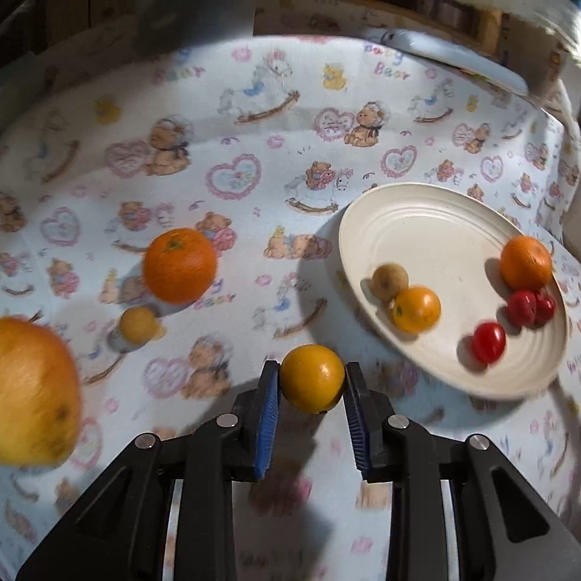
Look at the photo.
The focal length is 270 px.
Sweeping the small round orange fruit @ (418, 307) closer to the big yellow fruit @ (311, 372): fingers go on which side of the small round orange fruit @ (418, 307), left or right, in the camera view? right
In the camera image, which one lacks the other on its right side: the small round orange fruit @ (418, 307) or the big yellow fruit @ (311, 372)? the small round orange fruit
